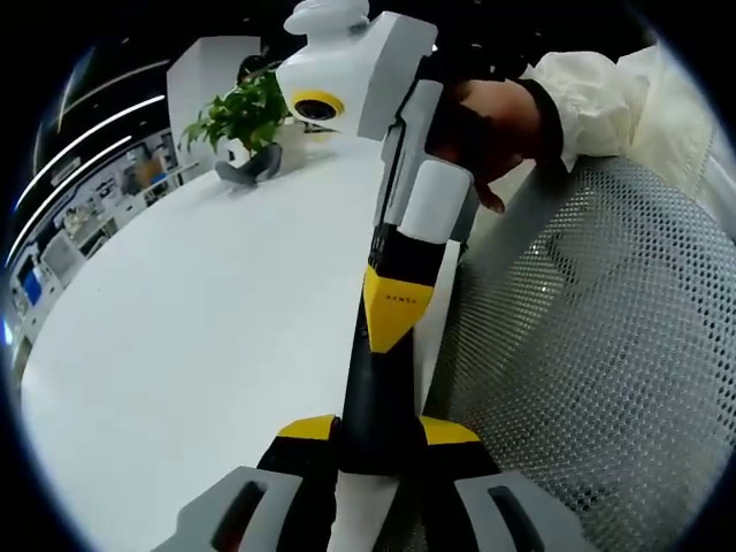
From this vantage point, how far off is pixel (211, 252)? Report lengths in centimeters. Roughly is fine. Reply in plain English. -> The camera is separated from pixel (211, 252) by 27 centimeters.
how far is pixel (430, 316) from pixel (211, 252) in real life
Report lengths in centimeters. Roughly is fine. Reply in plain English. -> distance from pixel (211, 252) to pixel (430, 316) is roughly 29 centimeters
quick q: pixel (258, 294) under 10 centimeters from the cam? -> no
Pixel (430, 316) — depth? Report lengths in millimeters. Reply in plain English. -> In this image, the depth of pixel (430, 316) is roughly 183 millimeters.
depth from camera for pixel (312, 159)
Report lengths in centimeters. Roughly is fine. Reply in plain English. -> Pixel (312, 159) has a depth from the camera of 62 centimeters.
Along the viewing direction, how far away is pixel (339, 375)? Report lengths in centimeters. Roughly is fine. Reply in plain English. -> Measured from the camera, pixel (339, 375) is 15 centimeters away.
